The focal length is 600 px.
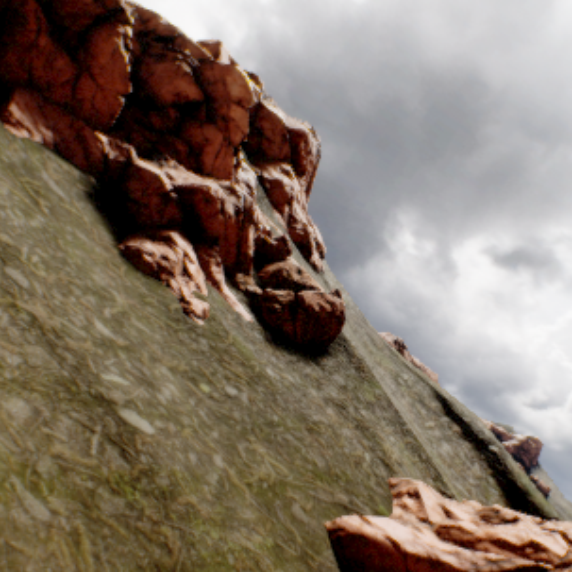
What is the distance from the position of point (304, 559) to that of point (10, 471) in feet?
39.5

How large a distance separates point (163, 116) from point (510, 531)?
3929 cm

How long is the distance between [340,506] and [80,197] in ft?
71.6

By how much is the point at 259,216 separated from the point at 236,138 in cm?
668

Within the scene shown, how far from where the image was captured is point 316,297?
1781 inches

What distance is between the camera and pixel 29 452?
61.1ft

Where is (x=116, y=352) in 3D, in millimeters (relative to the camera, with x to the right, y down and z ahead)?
(-6725, 2820, 26343)

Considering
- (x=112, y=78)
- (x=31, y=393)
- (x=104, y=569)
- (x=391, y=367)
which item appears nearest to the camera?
(x=104, y=569)

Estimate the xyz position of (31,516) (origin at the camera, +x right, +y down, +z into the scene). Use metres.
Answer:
(-6.56, 6.17, 17.09)

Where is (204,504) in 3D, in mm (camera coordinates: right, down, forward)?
(-2791, 8060, 22480)

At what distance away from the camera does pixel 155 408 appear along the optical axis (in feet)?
82.5

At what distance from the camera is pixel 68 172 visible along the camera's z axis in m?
36.8

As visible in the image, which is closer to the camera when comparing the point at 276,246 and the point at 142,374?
the point at 142,374

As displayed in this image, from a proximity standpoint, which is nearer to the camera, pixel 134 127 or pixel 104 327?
pixel 104 327

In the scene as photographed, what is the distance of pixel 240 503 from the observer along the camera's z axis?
79.9 feet

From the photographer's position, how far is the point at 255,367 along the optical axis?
35.5m

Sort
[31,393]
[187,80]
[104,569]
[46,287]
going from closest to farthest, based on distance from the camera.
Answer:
1. [104,569]
2. [31,393]
3. [46,287]
4. [187,80]

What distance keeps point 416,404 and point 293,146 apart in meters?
32.1

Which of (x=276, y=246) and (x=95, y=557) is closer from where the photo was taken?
(x=95, y=557)

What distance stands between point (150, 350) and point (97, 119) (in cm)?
1827

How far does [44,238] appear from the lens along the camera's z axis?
1135 inches

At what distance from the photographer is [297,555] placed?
23883 mm

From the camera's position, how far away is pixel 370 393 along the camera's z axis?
43184mm
